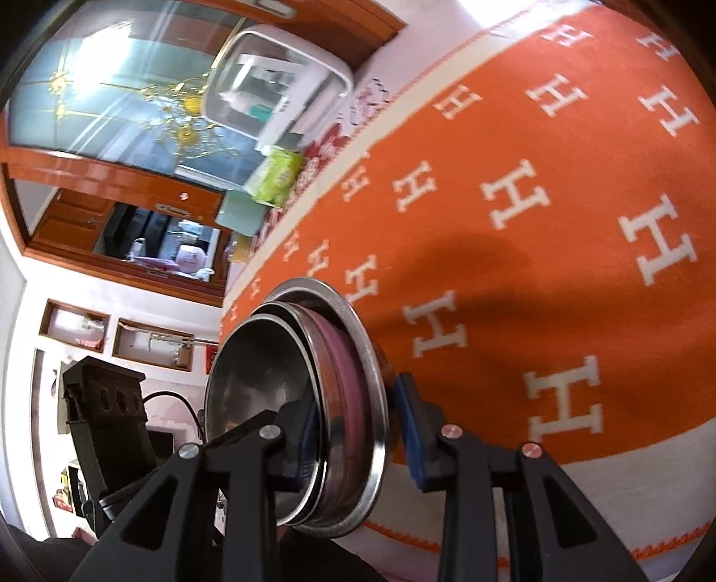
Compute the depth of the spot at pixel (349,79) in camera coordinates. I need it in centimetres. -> 41.6
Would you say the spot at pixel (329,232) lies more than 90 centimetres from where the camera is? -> no
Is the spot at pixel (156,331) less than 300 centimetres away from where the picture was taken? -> yes
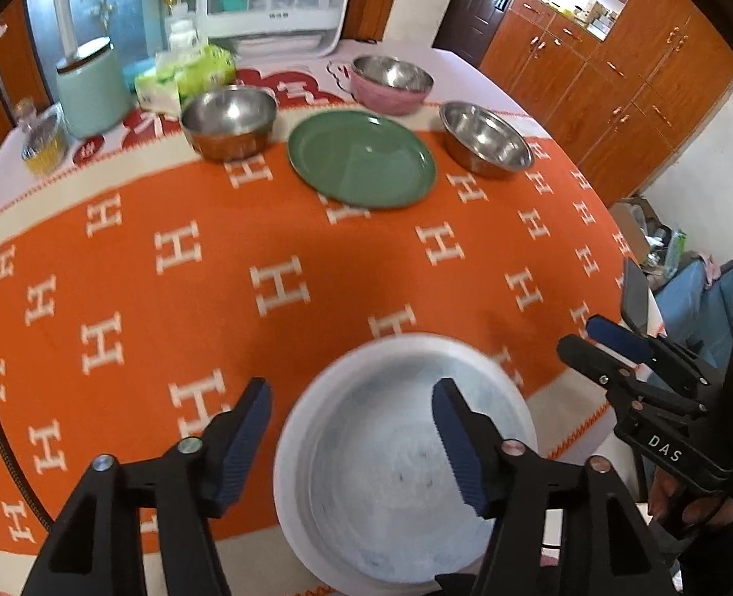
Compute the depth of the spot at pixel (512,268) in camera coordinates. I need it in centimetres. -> 34.2
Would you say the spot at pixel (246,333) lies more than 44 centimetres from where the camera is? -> no
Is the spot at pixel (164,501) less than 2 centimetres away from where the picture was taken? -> no
